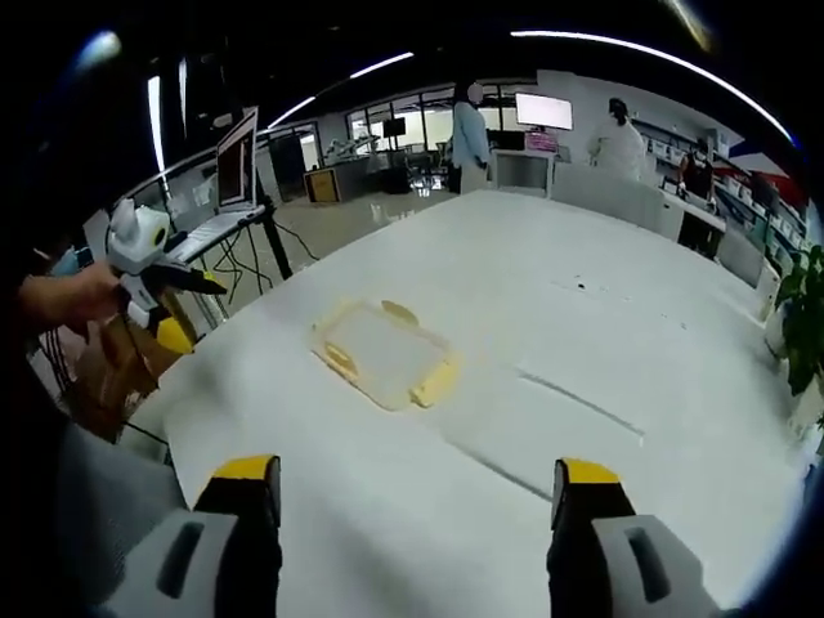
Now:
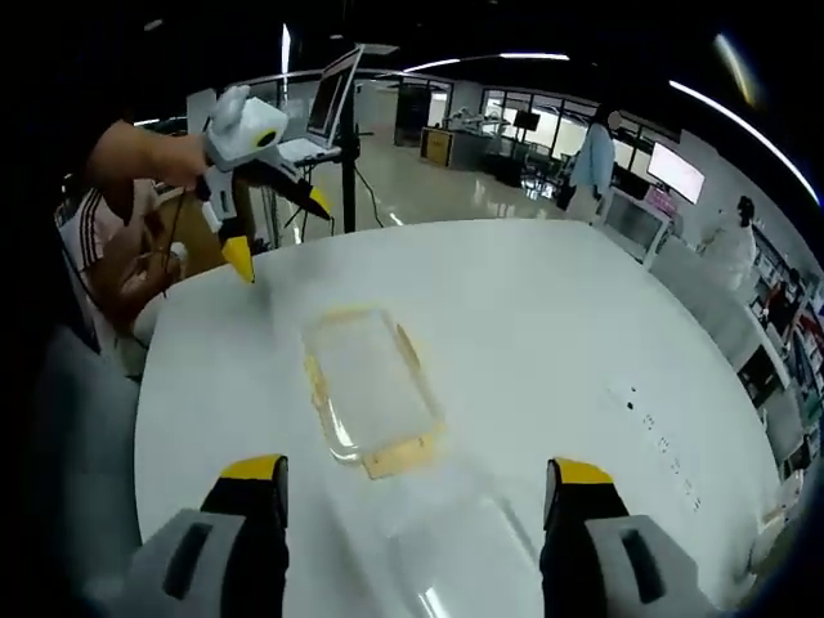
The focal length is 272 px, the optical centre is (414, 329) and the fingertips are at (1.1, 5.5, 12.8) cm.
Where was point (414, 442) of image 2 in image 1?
[442, 364]
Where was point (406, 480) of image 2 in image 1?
[451, 394]
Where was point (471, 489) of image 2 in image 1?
[500, 378]
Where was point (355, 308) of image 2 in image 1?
[347, 306]
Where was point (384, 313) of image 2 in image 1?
[366, 306]
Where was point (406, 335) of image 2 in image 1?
[396, 304]
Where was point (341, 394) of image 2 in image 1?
[370, 362]
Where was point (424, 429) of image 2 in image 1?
[443, 355]
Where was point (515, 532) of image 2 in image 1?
[551, 388]
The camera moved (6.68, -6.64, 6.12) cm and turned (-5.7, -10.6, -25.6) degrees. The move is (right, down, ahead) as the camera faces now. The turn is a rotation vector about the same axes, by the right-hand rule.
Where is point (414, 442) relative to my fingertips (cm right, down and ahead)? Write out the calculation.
Same point in image 1: (442, 364)
Lens distortion: too large to triangulate
Depth ≈ 22.7 cm
Right of the camera ≈ 0.0 cm
Down from the camera ≈ 10.0 cm
From the fingertips = (right, down, depth) − fingertips = (0.0, 10.0, 22.7) − (1.1, 5.5, 12.8) = (-1.1, 4.5, 9.9) cm
If I closed now, would that point be between the fingertips? no
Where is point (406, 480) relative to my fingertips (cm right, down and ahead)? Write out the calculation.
Same point in image 1: (451, 394)
Lens distortion: too large to triangulate
Depth ≈ 20.3 cm
Right of the camera ≈ -0.7 cm
Down from the camera ≈ 12.7 cm
From the fingertips = (right, down, depth) − fingertips = (-0.7, 12.7, 20.3) − (1.1, 5.5, 12.8) = (-1.8, 7.2, 7.5) cm
If I closed now, would that point be between the fingertips? no
